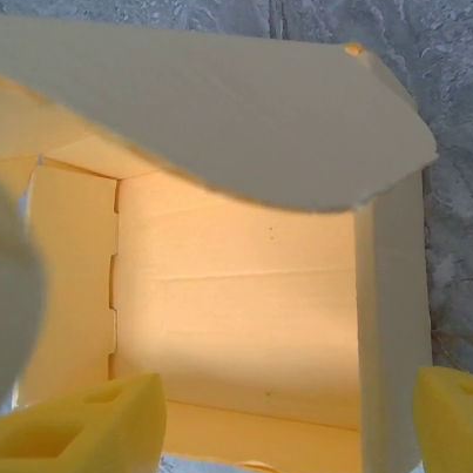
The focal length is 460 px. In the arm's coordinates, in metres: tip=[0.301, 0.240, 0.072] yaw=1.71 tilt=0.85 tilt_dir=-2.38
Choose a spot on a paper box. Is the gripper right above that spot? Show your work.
Paper box: pixel (241, 311)
Spot straight below the gripper: (391, 365)
Error right in the picture ≈ -0.057 m
Error up in the picture ≈ 0.017 m
Picture right, in the arm's axes = (cos(yaw), sin(yaw)) = (cos(1.71), sin(1.71)) = (-0.139, 0.990)
Picture up, in the arm's axes = (-sin(yaw), cos(yaw)) = (-0.990, -0.139)
Move = error right × picture right + error up × picture up = -0.057 × (-0.139, 0.990) + 0.017 × (-0.990, -0.139) = (-0.009, -0.059) m
Target = tip + move = (0.301, 0.240) + (-0.009, -0.059) = (0.292, 0.181) m
Length of the move = √((-0.009)² + (-0.059)²) = 0.060 m
Lined up (within 0.02 m)? 0.060 ≥ 0.02, so no
